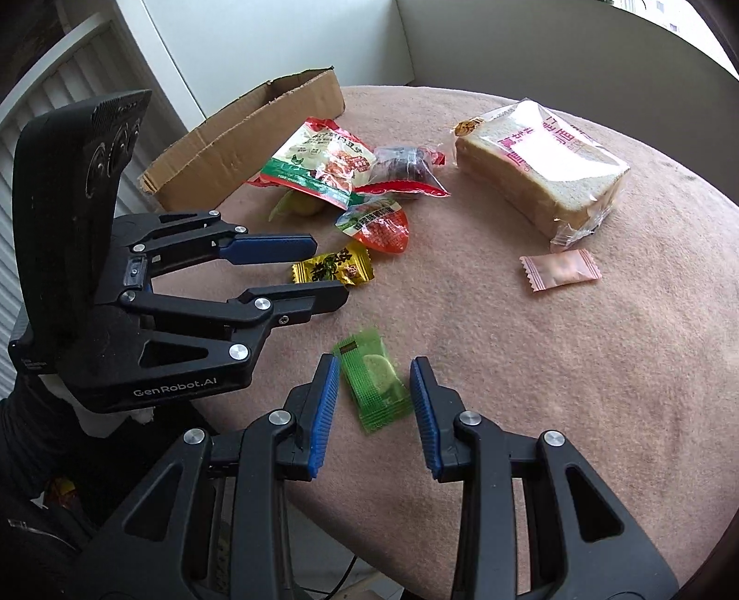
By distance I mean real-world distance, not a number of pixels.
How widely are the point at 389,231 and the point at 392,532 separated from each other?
0.152 meters

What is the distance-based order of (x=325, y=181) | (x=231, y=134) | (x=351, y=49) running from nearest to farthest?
(x=325, y=181)
(x=231, y=134)
(x=351, y=49)

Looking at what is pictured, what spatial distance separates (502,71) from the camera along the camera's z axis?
49.4cm

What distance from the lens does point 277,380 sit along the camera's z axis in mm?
140

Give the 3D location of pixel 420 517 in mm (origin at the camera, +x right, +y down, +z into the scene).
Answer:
(21, 90, 92)

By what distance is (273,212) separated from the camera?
0.187 meters

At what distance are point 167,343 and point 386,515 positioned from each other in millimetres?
109

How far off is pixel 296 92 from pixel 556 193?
272 millimetres

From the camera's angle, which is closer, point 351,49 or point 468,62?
point 351,49

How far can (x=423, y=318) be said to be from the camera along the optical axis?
0.457 ft

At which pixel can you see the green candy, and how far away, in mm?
(377, 383), 125 mm

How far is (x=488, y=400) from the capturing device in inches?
4.36

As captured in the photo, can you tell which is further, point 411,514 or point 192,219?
point 192,219

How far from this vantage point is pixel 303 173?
18.3cm

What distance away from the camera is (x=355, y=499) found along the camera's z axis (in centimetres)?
10.1

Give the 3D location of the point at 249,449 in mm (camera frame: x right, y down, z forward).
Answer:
(-32, 40, 64)

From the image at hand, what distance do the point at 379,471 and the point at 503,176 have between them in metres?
0.176

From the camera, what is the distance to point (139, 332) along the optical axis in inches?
3.11
